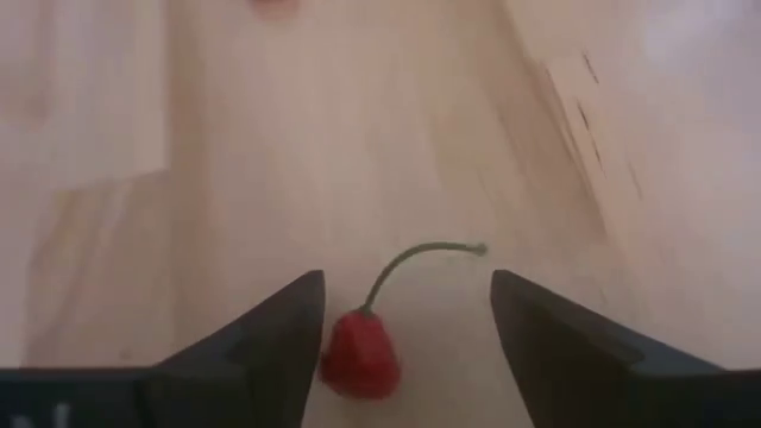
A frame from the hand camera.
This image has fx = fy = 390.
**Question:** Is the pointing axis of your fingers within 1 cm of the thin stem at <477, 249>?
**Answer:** no

